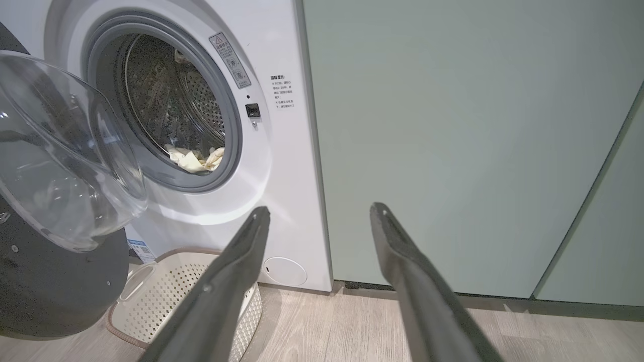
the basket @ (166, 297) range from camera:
62 cm
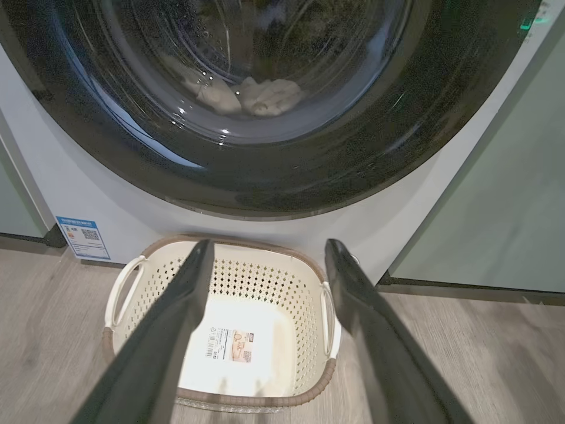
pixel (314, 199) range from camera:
36 cm
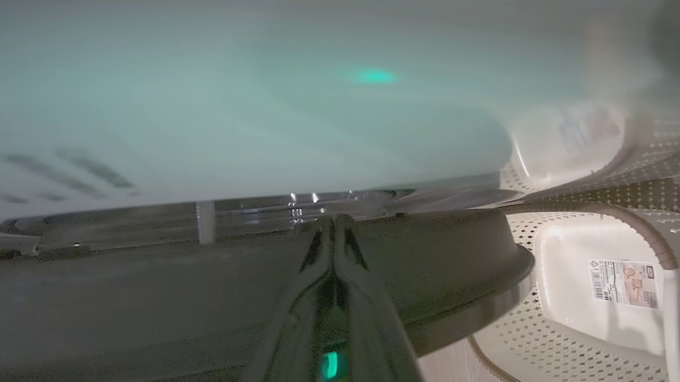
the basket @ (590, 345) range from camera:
43 cm
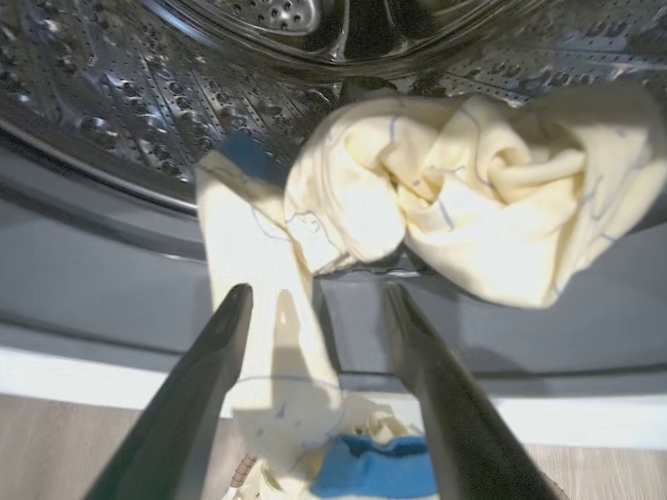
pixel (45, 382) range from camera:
18 cm
